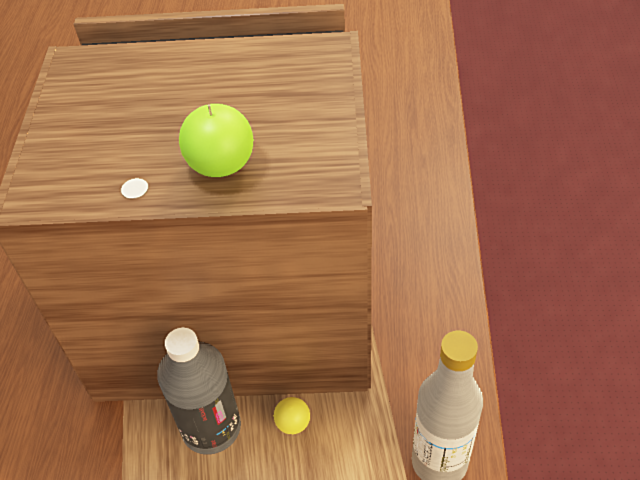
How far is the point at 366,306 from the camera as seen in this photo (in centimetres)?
74.2

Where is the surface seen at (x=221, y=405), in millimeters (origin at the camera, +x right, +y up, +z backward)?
(-100, -168, -773)

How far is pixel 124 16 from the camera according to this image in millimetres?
847

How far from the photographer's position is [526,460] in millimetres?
1544

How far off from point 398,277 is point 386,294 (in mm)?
31

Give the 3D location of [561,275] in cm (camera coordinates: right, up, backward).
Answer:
(58.0, -8.5, -183.2)

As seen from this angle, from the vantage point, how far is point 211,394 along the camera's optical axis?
74.6 centimetres

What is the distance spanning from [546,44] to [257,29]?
5.833ft

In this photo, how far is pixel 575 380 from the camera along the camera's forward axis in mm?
1653

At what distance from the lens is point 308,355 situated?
2.660 feet

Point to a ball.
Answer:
[291, 415]

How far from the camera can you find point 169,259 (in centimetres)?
68.0

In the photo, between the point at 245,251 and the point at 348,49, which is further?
the point at 348,49

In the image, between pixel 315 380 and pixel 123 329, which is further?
pixel 315 380

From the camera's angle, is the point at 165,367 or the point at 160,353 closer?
the point at 165,367

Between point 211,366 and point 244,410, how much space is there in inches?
5.62

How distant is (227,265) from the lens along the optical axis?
68.8cm

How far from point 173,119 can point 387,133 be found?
492mm
